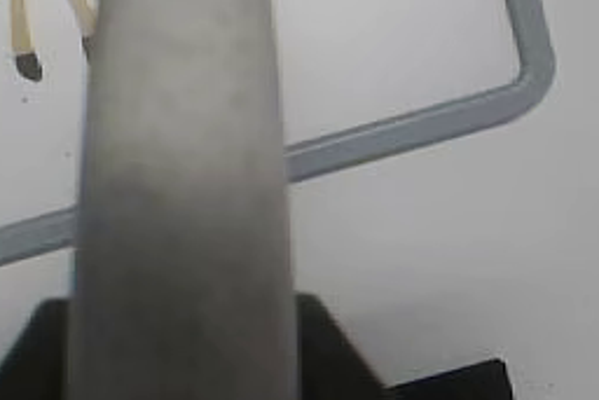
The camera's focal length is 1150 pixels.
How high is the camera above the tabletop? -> 27.1 centimetres
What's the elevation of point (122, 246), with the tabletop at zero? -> 18.7 centimetres
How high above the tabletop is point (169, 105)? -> 18.3 centimetres
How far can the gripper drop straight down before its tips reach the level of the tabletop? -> 15.3 centimetres
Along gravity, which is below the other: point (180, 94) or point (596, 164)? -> point (596, 164)
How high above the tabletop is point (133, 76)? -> 18.1 centimetres
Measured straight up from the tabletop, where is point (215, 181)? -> 18.5 centimetres
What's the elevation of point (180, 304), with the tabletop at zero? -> 18.9 centimetres
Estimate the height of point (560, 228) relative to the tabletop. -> 0.0 centimetres
